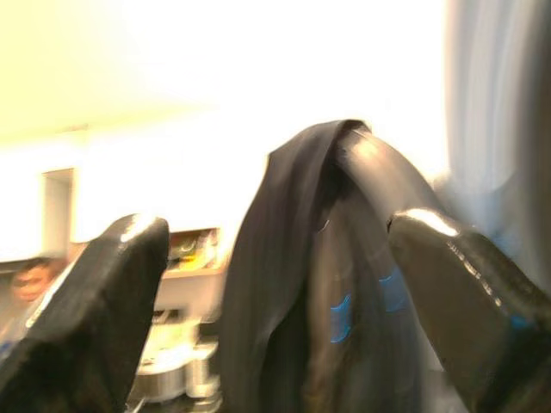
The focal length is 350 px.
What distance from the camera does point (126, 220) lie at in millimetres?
88

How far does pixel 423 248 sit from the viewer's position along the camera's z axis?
8.0 centimetres

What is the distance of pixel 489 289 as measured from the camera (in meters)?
0.067

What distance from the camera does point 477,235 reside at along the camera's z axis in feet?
0.233

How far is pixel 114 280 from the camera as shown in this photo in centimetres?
6.5

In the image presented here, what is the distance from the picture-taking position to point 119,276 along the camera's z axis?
6.7cm

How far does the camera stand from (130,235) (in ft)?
0.251

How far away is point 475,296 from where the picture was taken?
0.071 metres

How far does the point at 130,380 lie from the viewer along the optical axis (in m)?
0.074
